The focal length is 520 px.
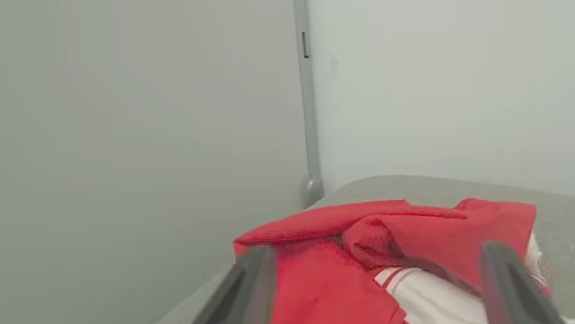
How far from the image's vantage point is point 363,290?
0.285 m

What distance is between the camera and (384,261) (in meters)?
0.308

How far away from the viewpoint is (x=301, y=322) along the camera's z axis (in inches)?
11.63

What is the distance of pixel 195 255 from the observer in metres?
0.656

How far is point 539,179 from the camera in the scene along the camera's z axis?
65.0 centimetres

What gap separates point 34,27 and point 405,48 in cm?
43.5

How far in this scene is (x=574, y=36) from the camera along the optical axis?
0.576m

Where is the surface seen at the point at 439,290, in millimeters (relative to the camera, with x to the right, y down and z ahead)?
(90, 77, 294)

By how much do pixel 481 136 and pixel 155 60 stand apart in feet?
1.357

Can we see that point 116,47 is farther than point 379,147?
No

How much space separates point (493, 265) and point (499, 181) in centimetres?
64.8

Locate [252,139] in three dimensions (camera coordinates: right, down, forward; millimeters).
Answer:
(-44, -27, 718)

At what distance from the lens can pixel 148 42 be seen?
0.567 meters

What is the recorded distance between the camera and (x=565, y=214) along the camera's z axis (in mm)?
430

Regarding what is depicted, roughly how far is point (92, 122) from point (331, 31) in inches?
14.85

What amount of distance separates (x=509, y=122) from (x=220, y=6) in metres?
0.384

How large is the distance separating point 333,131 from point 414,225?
0.545m

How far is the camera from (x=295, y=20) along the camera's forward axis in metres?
0.762

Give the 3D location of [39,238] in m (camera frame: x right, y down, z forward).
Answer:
(-0.213, 0.069, 0.493)

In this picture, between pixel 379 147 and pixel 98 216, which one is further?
pixel 379 147
